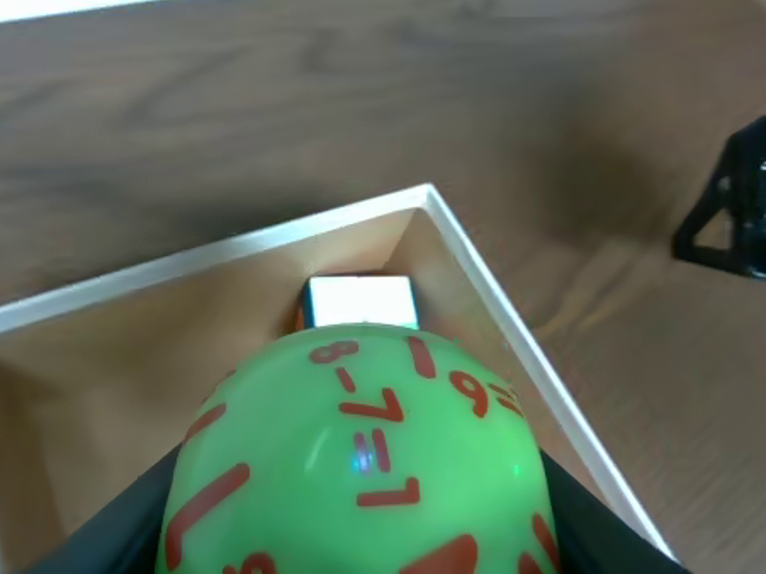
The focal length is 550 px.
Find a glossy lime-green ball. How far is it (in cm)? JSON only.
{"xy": [362, 471], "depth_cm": 6.4}
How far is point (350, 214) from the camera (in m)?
0.231
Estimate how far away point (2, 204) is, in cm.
30.1
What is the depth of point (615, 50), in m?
0.516
